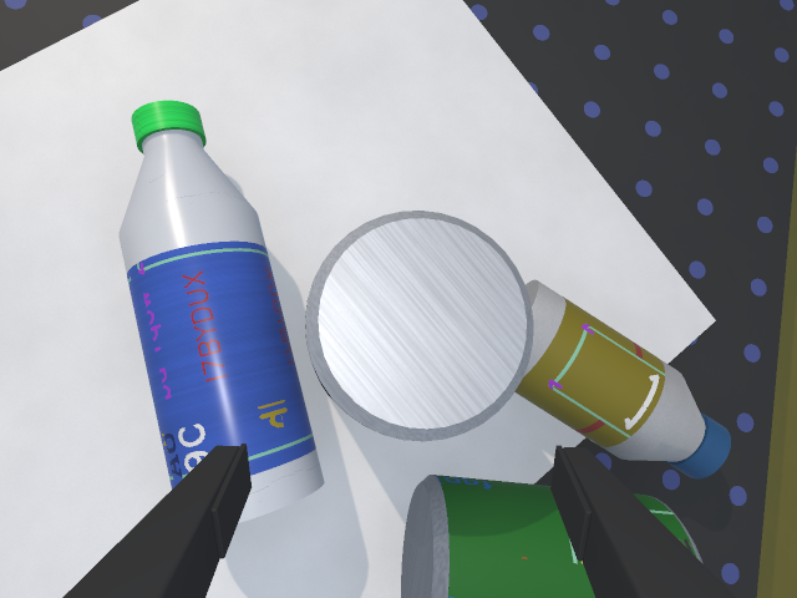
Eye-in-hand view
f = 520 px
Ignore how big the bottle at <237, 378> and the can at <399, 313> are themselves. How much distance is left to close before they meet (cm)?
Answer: approximately 0.8 cm
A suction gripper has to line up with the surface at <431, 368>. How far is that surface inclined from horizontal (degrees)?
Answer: approximately 0°
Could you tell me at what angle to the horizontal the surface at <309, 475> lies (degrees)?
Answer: approximately 60°
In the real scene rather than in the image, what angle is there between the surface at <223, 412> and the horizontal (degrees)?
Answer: approximately 1°
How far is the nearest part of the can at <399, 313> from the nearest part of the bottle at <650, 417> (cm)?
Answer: approximately 0.8 cm
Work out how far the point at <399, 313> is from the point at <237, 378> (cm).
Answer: approximately 7.8 cm
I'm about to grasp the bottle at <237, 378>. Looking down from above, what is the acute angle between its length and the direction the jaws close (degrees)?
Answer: approximately 74°
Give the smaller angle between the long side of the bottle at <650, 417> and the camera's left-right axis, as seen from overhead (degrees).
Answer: approximately 32°
